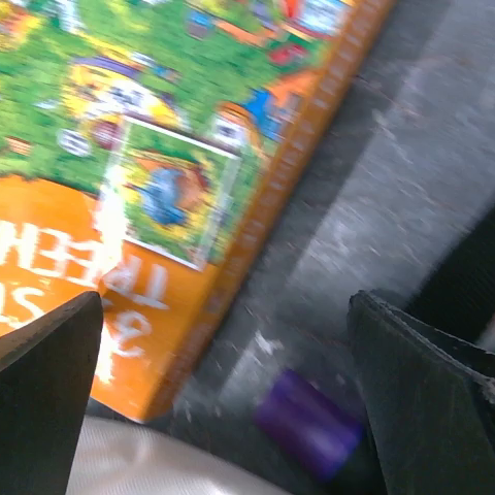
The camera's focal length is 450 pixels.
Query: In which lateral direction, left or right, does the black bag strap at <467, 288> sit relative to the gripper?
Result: right
